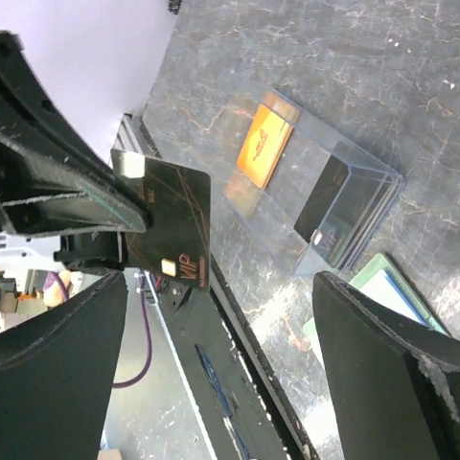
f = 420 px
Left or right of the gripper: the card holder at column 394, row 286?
right
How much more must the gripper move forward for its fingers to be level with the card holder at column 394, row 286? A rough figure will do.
around 3 inches
